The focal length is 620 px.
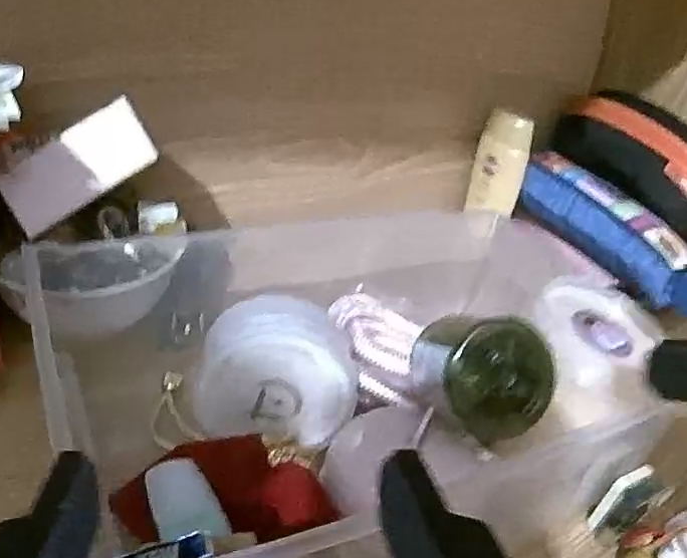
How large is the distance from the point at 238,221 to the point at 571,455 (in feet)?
0.87

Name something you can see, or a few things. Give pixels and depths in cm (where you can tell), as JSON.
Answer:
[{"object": "small blue box", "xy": [160, 553], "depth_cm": 12.6}, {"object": "clear plastic bin", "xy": [79, 401]}, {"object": "round white case", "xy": [269, 377], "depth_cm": 22.5}, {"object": "dark green bottle", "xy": [492, 377], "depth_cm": 19.5}, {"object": "red pouch", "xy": [278, 496], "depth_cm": 20.2}, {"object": "pale blue tube", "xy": [179, 496], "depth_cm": 20.1}]

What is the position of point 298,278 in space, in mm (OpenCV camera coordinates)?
(-22, 0, 300)

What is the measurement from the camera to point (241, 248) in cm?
27.6

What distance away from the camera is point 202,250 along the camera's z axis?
0.876ft

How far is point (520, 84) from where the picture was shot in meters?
0.48

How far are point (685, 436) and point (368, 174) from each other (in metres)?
0.28

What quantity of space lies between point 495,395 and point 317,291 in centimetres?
13.5

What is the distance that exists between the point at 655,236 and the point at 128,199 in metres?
0.35

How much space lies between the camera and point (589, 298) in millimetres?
245

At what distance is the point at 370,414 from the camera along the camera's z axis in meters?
0.23

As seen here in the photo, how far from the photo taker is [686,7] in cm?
42.0

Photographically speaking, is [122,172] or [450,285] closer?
[122,172]

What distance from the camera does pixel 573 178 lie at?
446 mm

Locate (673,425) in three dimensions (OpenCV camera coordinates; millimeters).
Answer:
(201, 83, 327)

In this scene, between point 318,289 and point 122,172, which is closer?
point 122,172

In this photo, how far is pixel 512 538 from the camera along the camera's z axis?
0.23 m

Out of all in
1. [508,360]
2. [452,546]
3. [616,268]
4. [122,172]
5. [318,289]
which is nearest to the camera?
[452,546]
